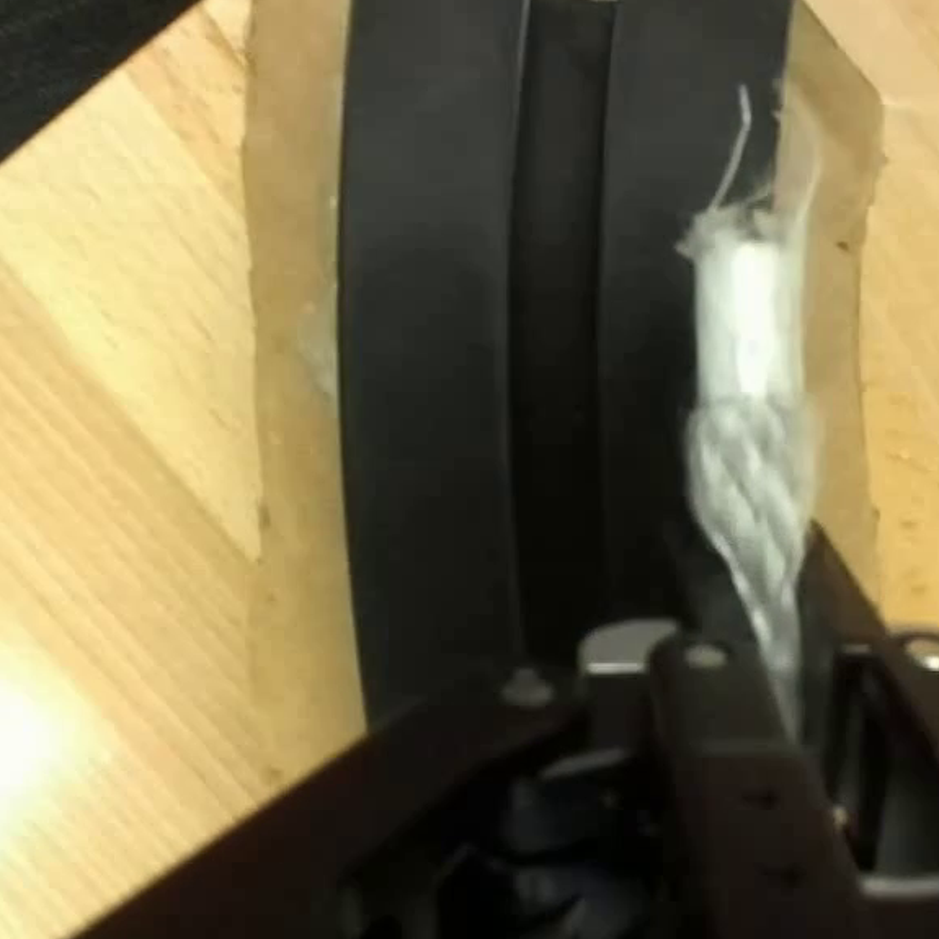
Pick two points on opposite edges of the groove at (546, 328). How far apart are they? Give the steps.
True span ≈ 1.3 cm
Edges: (508, 328), (596, 328)
Apparent span = 596 - 508 = 88 px
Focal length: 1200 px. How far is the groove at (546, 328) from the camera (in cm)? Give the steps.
Depth = focal length * true span / apparent span = 1200 * 1.3 / 88 = 17.7 cm
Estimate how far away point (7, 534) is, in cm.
25.5
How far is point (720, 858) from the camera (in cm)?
8.9
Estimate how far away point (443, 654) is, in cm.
17.2
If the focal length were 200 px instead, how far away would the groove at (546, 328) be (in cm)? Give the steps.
Depth = focal length * true span / apparent span = 200 * 1.3 / 88 = 3.0 cm
